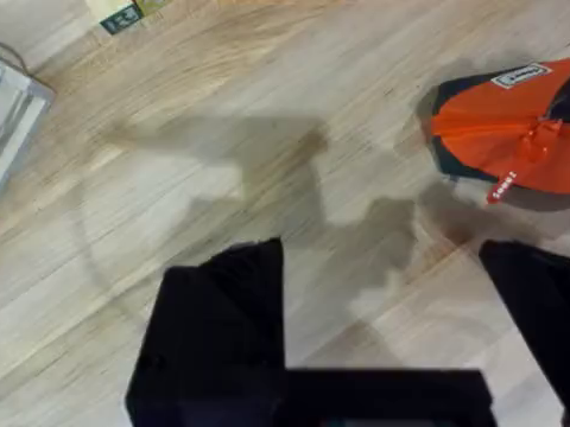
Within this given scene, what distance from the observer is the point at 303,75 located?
0.356 metres

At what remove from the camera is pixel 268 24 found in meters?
0.351

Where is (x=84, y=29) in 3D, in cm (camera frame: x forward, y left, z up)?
(33.9, 15.6, 14.4)

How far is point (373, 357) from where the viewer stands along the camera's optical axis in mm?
377

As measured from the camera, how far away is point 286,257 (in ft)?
1.196

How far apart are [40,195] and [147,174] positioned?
0.085 meters

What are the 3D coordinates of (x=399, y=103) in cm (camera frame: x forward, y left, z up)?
(36.5, -9.7, 9.2)

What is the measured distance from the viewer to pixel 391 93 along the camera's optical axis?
364 mm

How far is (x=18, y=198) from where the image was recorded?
0.342 metres

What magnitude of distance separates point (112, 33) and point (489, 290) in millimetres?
382

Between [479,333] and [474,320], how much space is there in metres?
0.013

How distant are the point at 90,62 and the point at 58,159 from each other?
0.264 ft

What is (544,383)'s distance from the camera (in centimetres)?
39.4

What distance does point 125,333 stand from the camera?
0.356m
